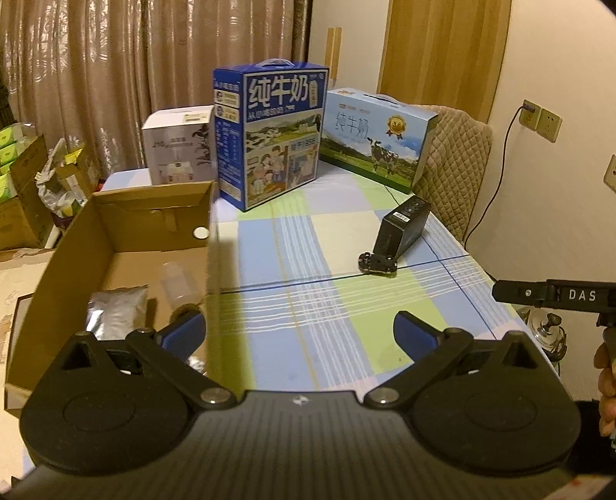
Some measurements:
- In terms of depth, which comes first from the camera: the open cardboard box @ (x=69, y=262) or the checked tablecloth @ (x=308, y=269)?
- The open cardboard box
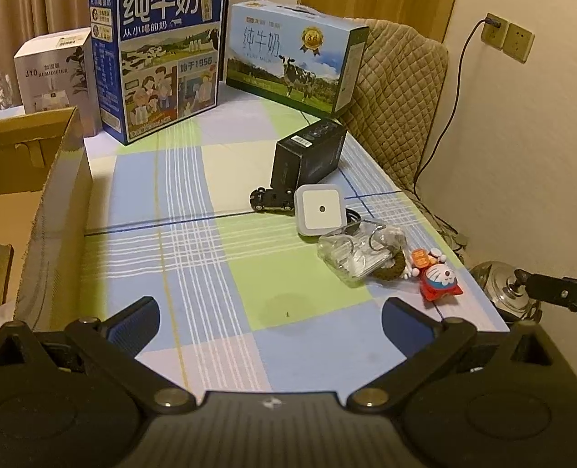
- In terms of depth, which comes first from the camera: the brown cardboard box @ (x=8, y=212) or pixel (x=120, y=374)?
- Pixel (x=120, y=374)
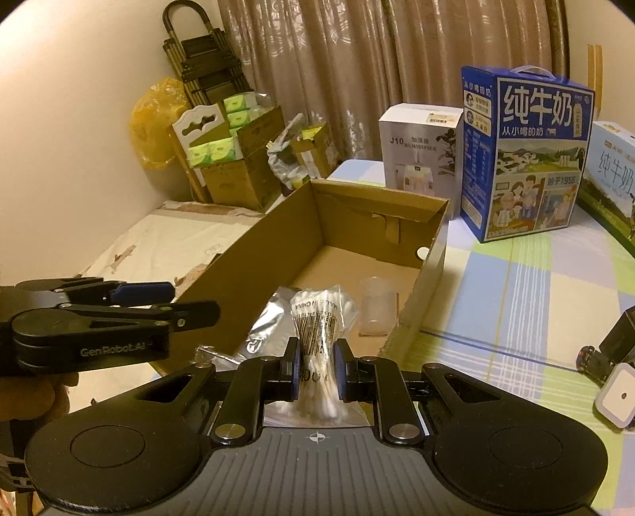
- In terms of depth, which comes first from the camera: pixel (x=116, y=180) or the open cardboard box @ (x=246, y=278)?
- The open cardboard box @ (x=246, y=278)
